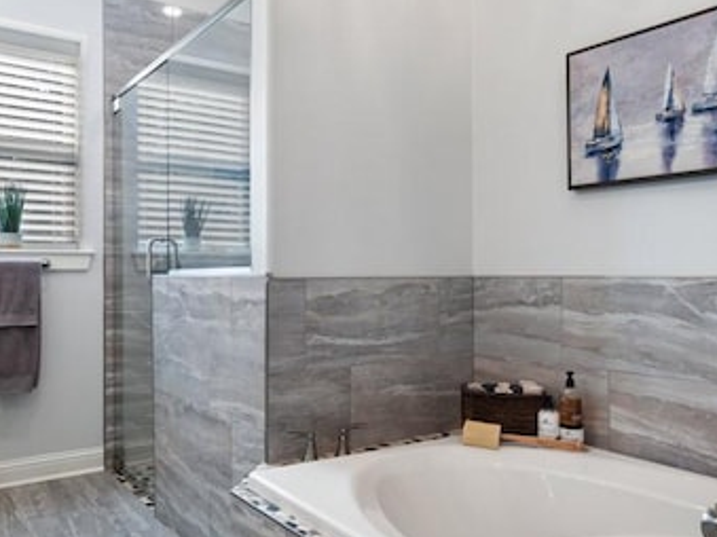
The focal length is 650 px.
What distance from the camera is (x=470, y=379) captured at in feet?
7.71

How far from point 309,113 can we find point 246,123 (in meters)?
0.27

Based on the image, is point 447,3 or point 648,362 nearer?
point 648,362

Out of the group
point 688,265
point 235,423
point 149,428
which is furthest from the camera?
point 149,428

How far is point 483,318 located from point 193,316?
1.06 meters

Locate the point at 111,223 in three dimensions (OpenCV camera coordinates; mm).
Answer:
(-1316, -240, 3414)

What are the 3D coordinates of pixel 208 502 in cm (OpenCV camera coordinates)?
(-54, 84, 232)

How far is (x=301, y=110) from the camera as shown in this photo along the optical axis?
1995 millimetres

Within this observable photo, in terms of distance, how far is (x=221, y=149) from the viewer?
2447 millimetres

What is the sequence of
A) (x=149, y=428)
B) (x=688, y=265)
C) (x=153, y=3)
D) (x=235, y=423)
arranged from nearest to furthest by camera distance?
(x=688, y=265) → (x=235, y=423) → (x=149, y=428) → (x=153, y=3)

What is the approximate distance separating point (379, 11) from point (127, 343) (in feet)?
7.06

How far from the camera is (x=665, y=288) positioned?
1801mm

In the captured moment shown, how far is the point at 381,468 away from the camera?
180 cm

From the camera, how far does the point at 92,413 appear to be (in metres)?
3.41

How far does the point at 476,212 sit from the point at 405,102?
47 cm

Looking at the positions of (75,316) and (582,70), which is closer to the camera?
(582,70)

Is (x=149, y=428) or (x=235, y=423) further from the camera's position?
(x=149, y=428)

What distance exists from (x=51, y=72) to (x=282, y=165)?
209 cm

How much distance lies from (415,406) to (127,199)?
6.46ft

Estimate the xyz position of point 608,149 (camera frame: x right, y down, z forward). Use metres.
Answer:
(0.72, -0.35, 1.93)

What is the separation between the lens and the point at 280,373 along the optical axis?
1.93 meters

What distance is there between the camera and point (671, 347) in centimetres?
178

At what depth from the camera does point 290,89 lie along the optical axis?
1979 millimetres
